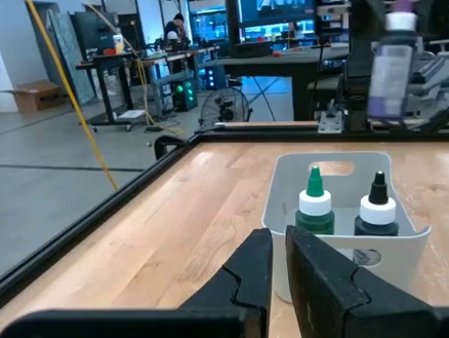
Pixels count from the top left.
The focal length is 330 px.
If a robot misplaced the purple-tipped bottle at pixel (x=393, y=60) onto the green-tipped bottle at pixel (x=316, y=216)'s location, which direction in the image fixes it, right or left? right
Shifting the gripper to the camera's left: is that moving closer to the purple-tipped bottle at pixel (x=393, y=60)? no
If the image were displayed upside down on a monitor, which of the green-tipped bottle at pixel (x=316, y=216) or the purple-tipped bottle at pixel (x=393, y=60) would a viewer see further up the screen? the green-tipped bottle
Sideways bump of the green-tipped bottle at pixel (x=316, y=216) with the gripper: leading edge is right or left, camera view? right
